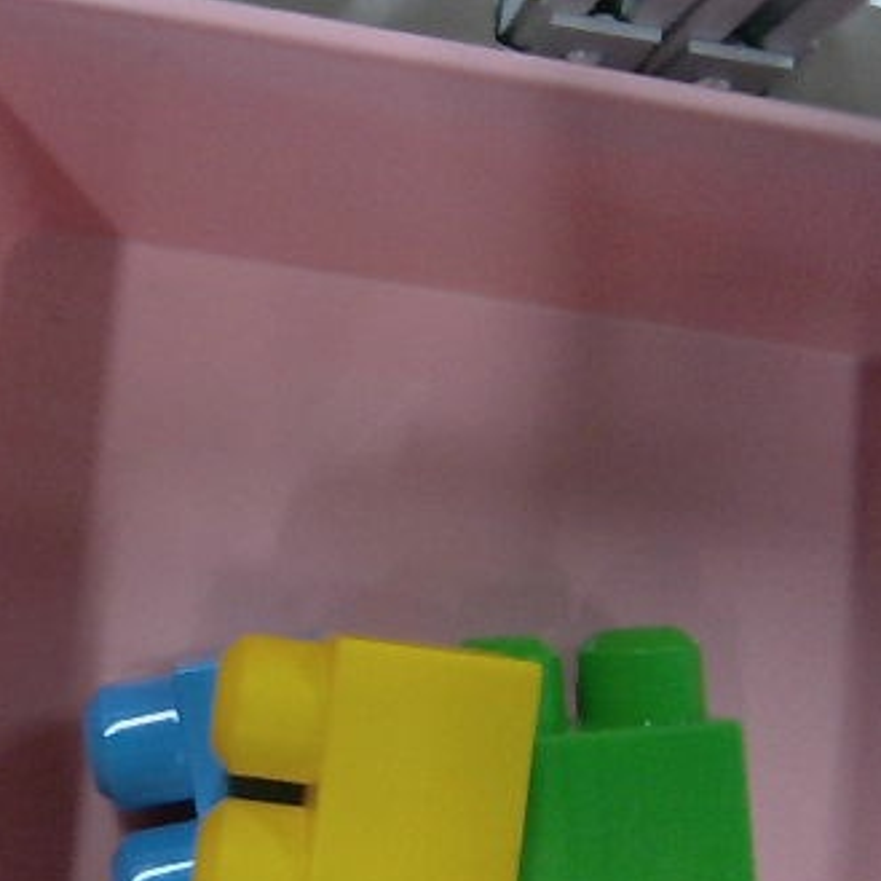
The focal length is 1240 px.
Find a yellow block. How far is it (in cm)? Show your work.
Location: (386, 879)
Edge pixels: (227, 799), (520, 834)
Size in the image = √((520 − 227)² + (834 − 799)²) = 295 px
True size ≈ 6.0 cm
Distance from the camera = focal length × true size / size in the image = 1240 × 6.0 / 295 = 25.2 cm
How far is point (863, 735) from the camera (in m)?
0.313
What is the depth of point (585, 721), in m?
0.292
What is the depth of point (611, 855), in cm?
25.2
